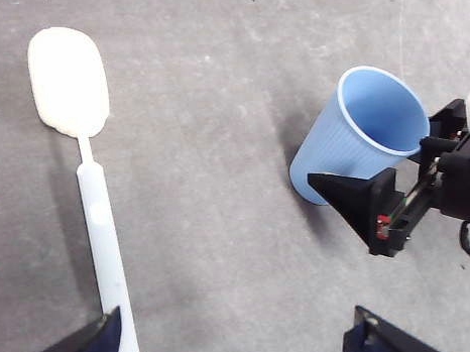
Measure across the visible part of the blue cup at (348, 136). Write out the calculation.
True span ≈ 7.4 cm
Opposite edges: (317, 118), (395, 165)
Span in pixels = √((395 − 317)² + (165 − 118)²) = 91 px
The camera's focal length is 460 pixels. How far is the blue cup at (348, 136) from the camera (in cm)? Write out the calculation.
Distance from the camera = focal length × true span ÷ span in pixels = 460 × 7.4 ÷ 91 = 37.4 cm
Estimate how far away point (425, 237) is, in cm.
46.8
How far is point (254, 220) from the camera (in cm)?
40.5
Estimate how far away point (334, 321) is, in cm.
38.7
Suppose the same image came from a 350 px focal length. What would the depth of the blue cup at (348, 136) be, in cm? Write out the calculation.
Distance from the camera = focal length × true span ÷ span in pixels = 350 × 7.4 ÷ 91 = 28.5 cm
